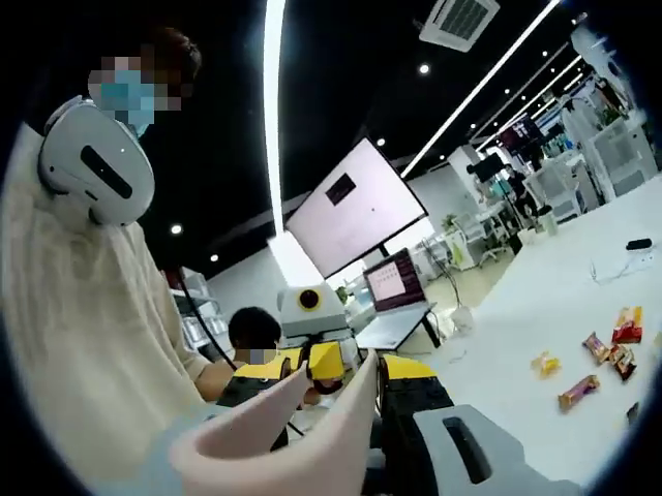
Input: Which sits in front relative to the camera, the spot at 306,131 or the big wall screen seen at 351,206?
Output: The big wall screen seen at 351,206.
Input: What's the range from the camera to the spot at 507,247?
Output: About 2.90 m.
Input: the spot at 452,218 further than 1.6 m from cam
Output: Yes.
Input: which one closer to camera, the spot at 482,113 or the spot at 235,117?
Output: The spot at 235,117.
Input: How do the spot at 272,289 and the spot at 437,340 compare, which is closer to the camera?
Output: The spot at 437,340.
